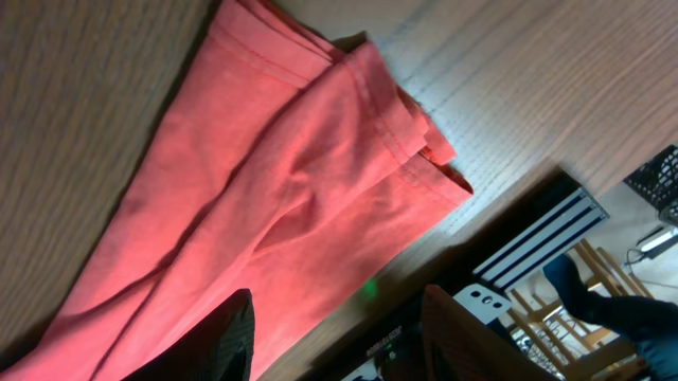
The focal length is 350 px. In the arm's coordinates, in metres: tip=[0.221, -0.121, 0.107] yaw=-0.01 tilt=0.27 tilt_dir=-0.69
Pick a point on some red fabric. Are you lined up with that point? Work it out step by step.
Red fabric: pixel (288, 189)
Going straight down, the gripper lands at: (293, 143)
Gap right in the image ~ -0.005 m
Gap up in the image ~ -0.027 m
Image right, in the arm's axes = (cos(yaw), sin(yaw)) = (cos(-0.01), sin(-0.01)) = (1.000, -0.010)
Image up, in the arm's axes = (-sin(yaw), cos(yaw)) = (0.010, 1.000)
Move = gap right * image right + gap up * image up = -0.005 * (1.000, -0.010) + (-0.027) * (0.010, 1.000) = (-0.005, -0.027) m
Goal = tip + move = (0.221, -0.121) + (-0.005, -0.027) = (0.216, -0.148) m
Distance to move = sqrt((-0.005)**2 + (-0.027)**2) = 0.027 m
Lined up (within 0.02 m)? 0.027 >= 0.02, so no
